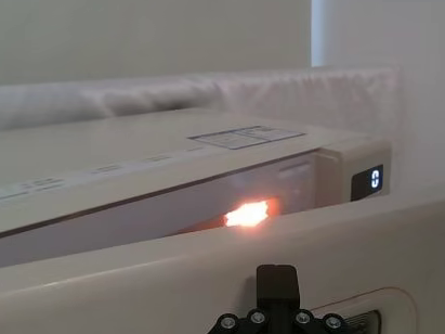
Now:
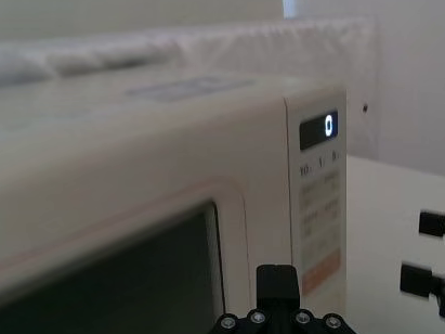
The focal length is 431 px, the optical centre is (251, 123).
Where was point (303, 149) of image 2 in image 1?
[353, 200]
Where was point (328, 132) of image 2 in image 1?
[374, 184]
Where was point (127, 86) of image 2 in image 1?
[184, 130]
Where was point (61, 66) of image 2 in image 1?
[114, 105]
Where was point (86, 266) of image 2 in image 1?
hidden
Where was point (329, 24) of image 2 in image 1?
[357, 73]
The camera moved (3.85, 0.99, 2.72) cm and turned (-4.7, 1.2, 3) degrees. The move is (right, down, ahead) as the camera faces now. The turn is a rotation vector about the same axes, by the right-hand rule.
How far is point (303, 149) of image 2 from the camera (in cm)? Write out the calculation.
In image 1: (353, 200)
Lens distortion: small
Without the rotation = (353, 200) rotated by (4.7, -1.2, -3) degrees = (345, 159)
Shift in x = 345 - 303 = 42 px
Pixels from centre = 345 - 251 = 94 px
Depth = (focal length × move right - pixels from centre × move ahead) / shift = (431 × 3.85 - 94 × 2.72) / 42 = (1659.35 - 255.68) / 42 = 1403.67 / 42 = 33.4 cm
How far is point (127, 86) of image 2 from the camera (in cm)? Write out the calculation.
In image 1: (184, 130)
Lens distortion: small
Without the rotation = (184, 130) rotated by (4.7, -1.2, -3) degrees = (174, 98)
Shift in x = 174 - 127 = 47 px
Pixels from centre = 174 - 251 = -77 px
Depth = (focal length × move right - pixels from centre × move ahead) / shift = (431 × 3.85 - (-77) × 2.72) / 47 = (1659.35 - (-209.44)) / 47 = 1868.79 / 47 = 39.8 cm
